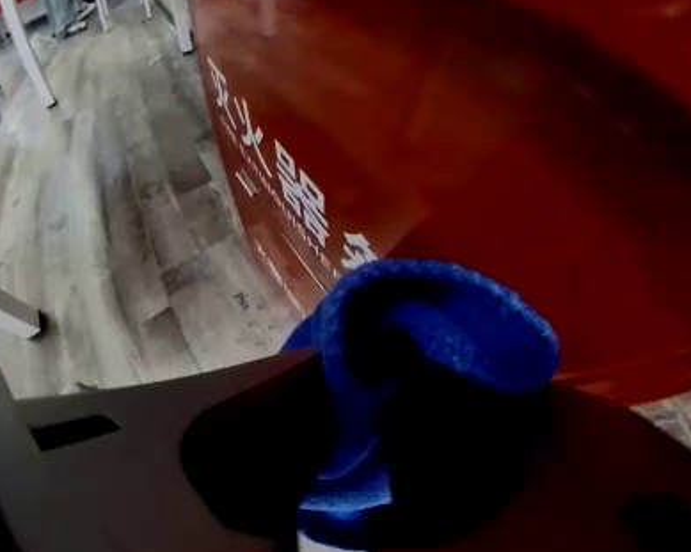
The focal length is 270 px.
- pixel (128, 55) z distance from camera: 928 mm
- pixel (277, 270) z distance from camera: 342 mm
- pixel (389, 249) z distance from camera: 86 mm
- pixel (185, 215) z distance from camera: 579 mm
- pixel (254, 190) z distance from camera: 215 mm
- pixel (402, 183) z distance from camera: 63 mm
